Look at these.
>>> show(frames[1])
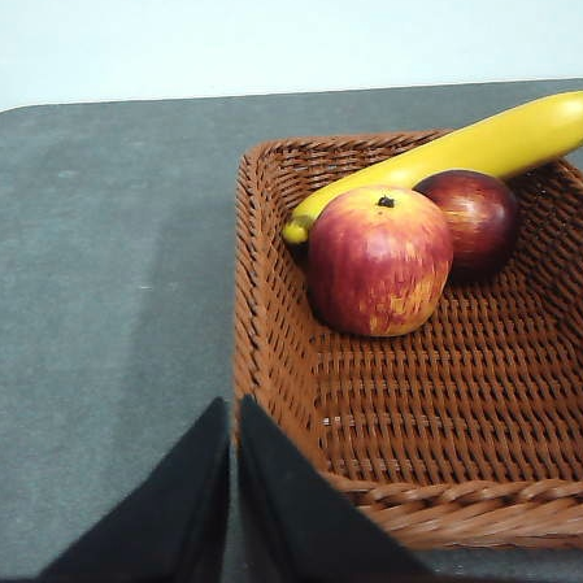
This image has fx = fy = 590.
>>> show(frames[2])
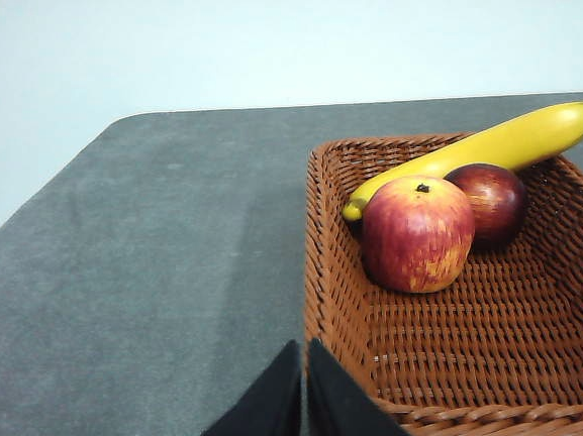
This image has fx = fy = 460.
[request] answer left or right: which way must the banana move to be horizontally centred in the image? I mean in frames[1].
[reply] left
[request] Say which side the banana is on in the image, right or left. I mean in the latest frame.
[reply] right
